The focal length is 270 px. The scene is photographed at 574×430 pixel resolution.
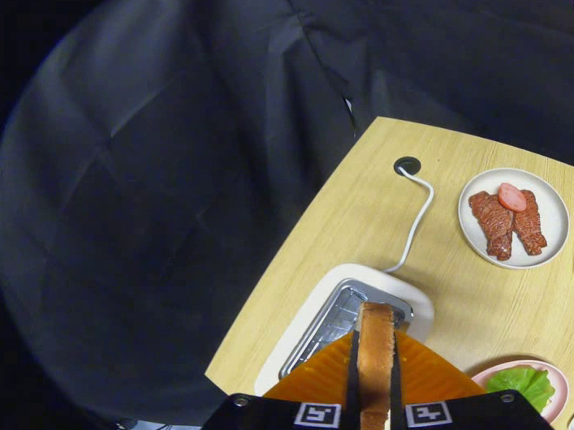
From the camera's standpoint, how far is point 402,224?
0.43m

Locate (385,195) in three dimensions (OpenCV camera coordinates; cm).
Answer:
(18.2, -4.3, 47.4)

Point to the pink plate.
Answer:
[560, 394]

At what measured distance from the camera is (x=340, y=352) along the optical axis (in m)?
0.11

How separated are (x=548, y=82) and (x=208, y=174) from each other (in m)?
0.88

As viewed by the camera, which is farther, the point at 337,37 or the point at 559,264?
the point at 337,37

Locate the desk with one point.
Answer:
(498, 312)

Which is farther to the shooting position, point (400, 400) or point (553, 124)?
point (553, 124)

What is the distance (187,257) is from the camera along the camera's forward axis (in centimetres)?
77.1

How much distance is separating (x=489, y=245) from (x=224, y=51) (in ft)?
2.62

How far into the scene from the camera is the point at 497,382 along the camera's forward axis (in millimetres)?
202

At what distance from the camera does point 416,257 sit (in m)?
0.38

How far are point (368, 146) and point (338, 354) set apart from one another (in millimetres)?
552

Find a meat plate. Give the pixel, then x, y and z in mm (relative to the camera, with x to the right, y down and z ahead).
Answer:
[515,216], at (349, -2, 304)

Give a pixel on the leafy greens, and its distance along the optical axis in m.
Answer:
(524, 385), 0.172 m

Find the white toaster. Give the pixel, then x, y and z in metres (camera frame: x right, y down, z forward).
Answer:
(335,312), at (0.044, 0.113, 0.250)

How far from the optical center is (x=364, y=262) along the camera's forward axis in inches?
16.60

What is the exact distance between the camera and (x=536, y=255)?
0.27 meters

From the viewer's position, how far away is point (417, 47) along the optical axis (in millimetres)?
490

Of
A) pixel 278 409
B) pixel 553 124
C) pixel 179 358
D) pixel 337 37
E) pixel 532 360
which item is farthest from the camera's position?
pixel 179 358

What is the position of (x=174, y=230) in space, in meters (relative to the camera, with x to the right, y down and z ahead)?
(-0.330, 0.046, 0.725)

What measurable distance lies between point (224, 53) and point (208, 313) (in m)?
0.91
